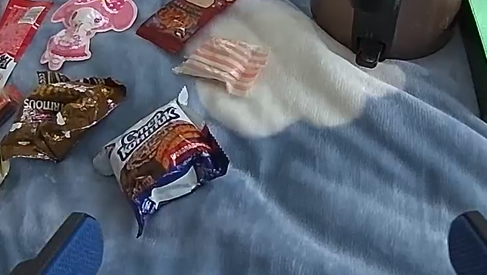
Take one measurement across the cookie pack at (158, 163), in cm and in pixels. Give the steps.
True size ≈ 6.9 cm
Opposite edges: (122, 190), (208, 129)
Size in pixels = √((208 - 122)² + (190 - 129)²) = 105 px
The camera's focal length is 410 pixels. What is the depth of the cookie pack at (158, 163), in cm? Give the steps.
Depth = focal length × true size / size in pixels = 410 × 6.9 / 105 = 26.9 cm
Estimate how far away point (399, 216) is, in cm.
24.3
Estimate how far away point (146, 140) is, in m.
0.257
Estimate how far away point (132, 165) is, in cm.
24.7
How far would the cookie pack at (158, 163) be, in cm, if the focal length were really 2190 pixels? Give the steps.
Depth = focal length × true size / size in pixels = 2190 × 6.9 / 105 = 143.9 cm
